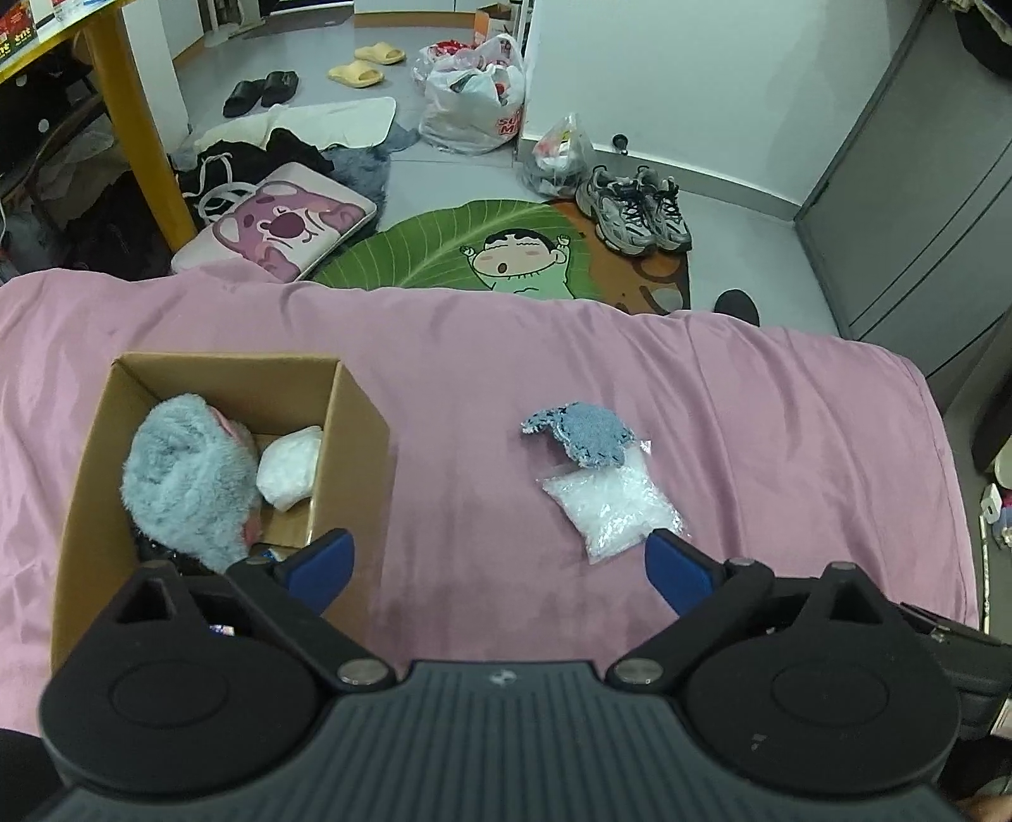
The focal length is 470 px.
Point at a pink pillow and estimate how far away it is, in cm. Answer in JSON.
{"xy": [278, 222], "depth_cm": 81.3}
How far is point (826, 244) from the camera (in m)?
1.067
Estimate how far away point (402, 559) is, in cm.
26.0
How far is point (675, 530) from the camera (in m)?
0.261
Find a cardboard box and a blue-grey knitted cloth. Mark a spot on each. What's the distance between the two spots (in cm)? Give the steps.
Cardboard box: at (354, 405), depth ≈ 20.8 cm
Blue-grey knitted cloth: at (582, 430), depth ≈ 27.1 cm
Gap across the image ≈ 11.4 cm
Depth gap = 27.1 − 20.8 = 6.3 cm
Distance = √(gap across the image² + depth gap²) = √(11.4² + 6.3²) = 13.0 cm
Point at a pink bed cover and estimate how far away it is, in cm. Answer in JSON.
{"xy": [759, 405], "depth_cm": 32.1}
